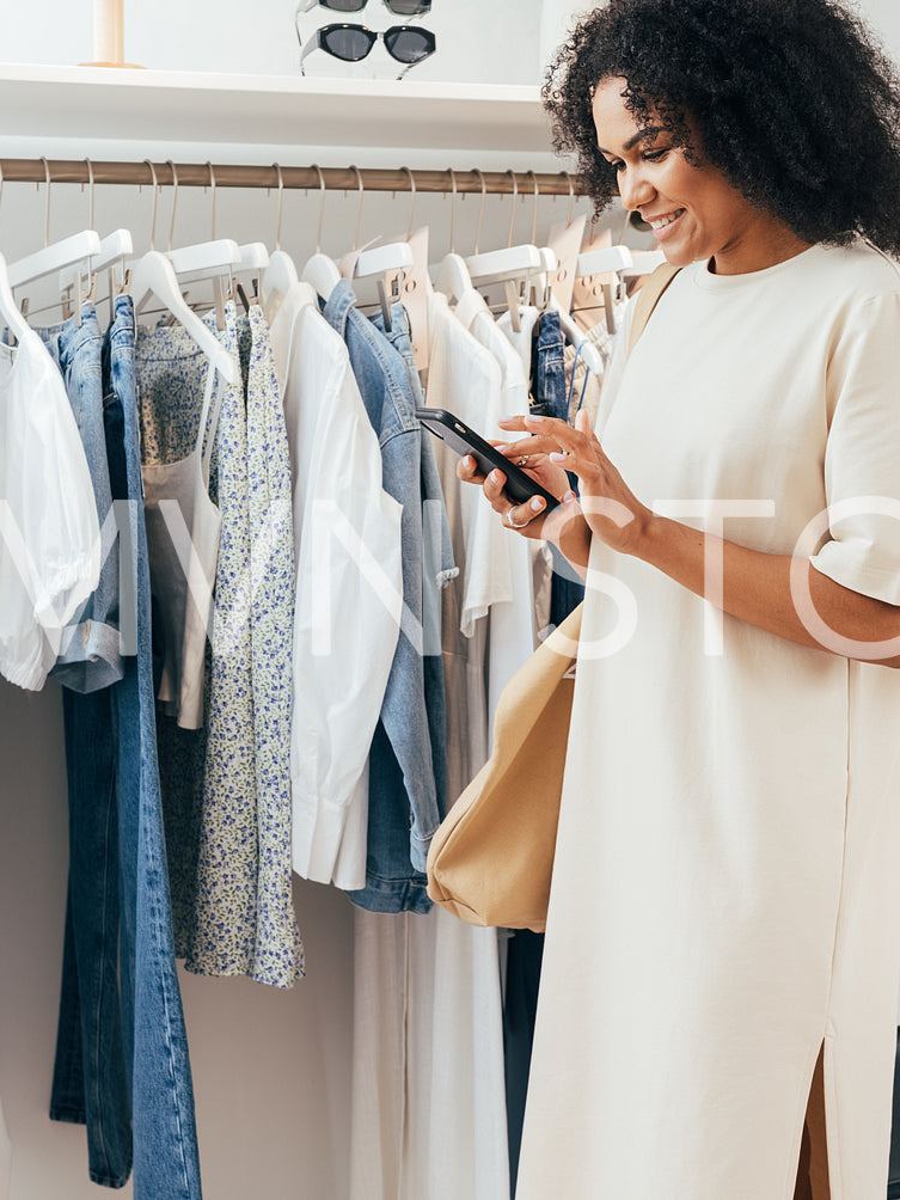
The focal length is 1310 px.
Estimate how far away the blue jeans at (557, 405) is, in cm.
154.7
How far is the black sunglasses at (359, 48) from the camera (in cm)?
159.0
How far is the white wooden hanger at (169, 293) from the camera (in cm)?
144.8
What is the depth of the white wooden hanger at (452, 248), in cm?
160.8
